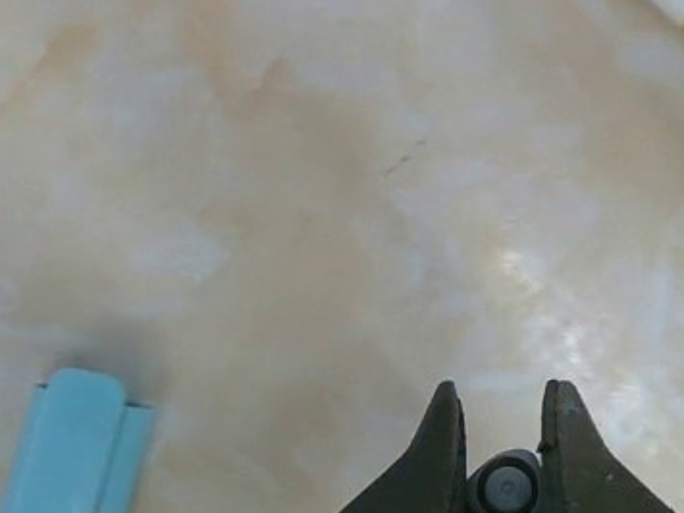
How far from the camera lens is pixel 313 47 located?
204mm

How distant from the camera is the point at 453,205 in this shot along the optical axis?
20.3 centimetres

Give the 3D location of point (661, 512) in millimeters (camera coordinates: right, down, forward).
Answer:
(34, 27, 83)

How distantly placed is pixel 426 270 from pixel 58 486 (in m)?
0.09

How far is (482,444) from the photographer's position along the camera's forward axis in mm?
198

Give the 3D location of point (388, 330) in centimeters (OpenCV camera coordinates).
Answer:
(1.1, 1.8, 19.9)

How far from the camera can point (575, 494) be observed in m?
0.09

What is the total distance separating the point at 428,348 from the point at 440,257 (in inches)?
0.87

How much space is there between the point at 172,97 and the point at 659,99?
12.0 centimetres

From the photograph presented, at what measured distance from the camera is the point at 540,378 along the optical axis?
7.88 inches

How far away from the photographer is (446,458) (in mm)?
106

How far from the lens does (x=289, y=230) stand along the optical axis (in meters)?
0.20

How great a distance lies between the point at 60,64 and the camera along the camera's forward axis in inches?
7.91

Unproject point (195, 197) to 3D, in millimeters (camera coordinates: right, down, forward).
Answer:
(-32, -13, 200)

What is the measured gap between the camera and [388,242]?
0.660ft

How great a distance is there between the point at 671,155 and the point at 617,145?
1.5cm

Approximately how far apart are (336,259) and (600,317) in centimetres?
6.7

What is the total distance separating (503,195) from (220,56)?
0.07 m
